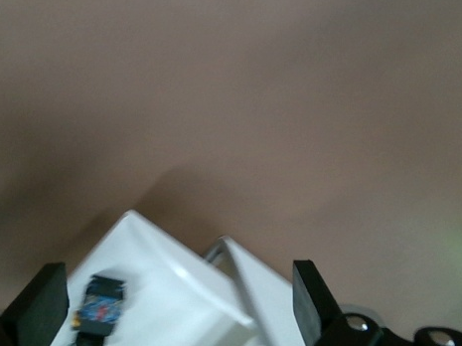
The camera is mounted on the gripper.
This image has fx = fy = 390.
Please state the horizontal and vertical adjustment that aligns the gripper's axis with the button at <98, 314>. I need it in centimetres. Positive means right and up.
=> -8.9, -14.3
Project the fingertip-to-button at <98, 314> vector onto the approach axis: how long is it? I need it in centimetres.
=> 18.8
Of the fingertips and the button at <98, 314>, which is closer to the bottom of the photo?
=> the button at <98, 314>
